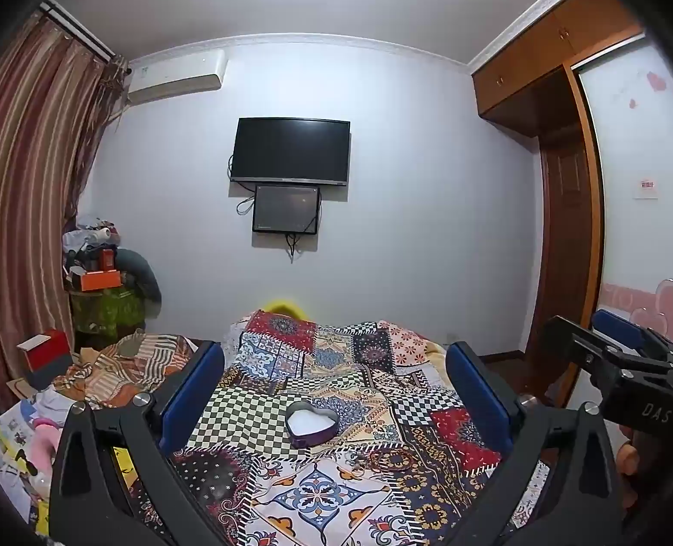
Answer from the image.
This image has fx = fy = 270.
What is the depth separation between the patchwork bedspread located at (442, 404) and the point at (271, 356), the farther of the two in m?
0.234 metres
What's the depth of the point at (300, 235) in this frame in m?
1.623 metres
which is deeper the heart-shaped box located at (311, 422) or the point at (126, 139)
The point at (126, 139)
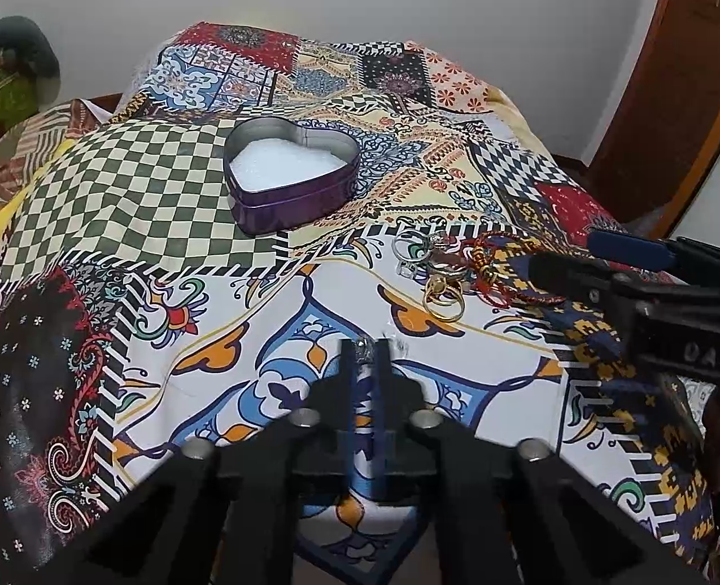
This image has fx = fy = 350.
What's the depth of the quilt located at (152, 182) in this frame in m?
0.218 metres
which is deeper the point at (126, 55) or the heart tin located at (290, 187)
The point at (126, 55)
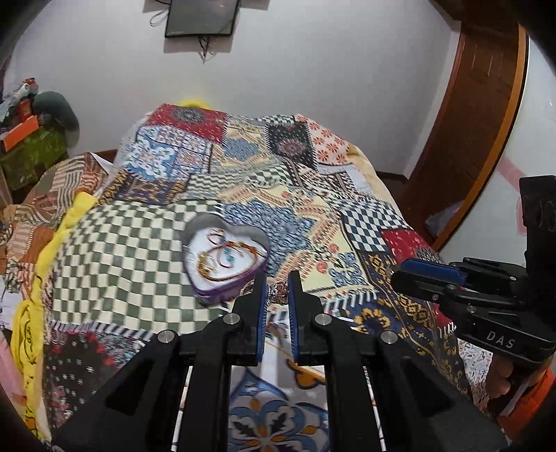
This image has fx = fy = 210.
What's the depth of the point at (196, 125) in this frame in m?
0.563 metres
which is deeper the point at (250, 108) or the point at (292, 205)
The point at (250, 108)
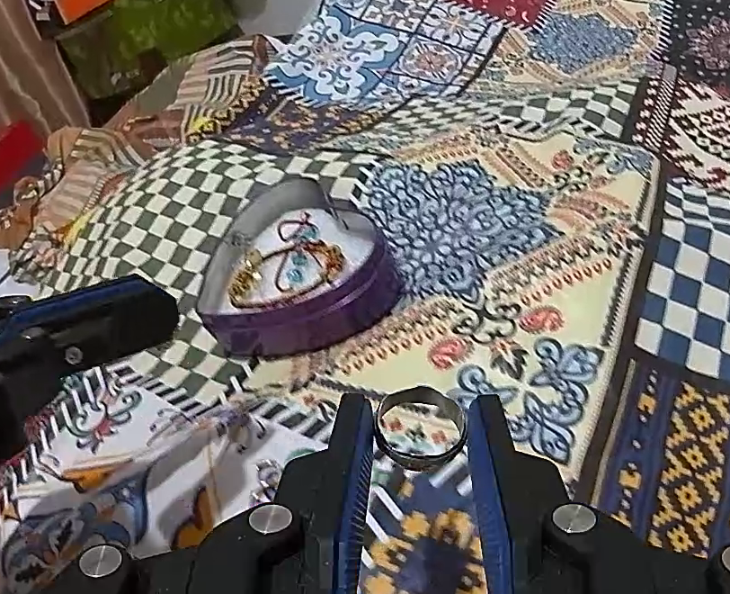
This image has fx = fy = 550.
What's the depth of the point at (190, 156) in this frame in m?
0.402 metres
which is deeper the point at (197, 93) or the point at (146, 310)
The point at (197, 93)
